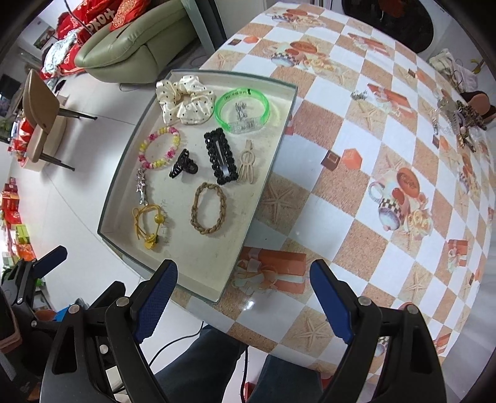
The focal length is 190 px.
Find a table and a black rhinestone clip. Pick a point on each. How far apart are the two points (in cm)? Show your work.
Table: at (356, 198), depth: about 21.6 cm
Black rhinestone clip: at (220, 156), depth: about 23.4 cm
Gap across the image: about 18.4 cm
Depth gap = 23.4 - 21.6 = 1.8 cm
Distance = sqrt(gap across the image^2 + depth gap^2) = sqrt(18.4^2 + 1.8^2) = 18.5 cm
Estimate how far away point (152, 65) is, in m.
0.677
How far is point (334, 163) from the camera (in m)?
0.225
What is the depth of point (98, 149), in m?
1.004
